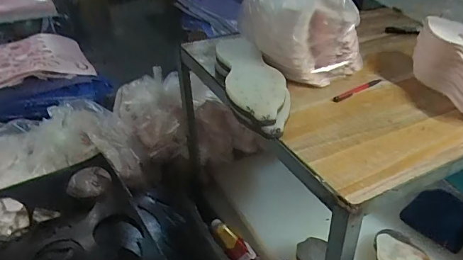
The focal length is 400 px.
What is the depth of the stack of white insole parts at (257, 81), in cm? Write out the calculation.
Edges: (215, 45), (287, 119)
Real size: about 18.0 cm
Apparent size = sqrt((287 - 215)^2 + (119 - 45)^2) = 103 px
Depth = focal length * real size / apparent size = 400 * 18.0 / 103 = 69.9 cm
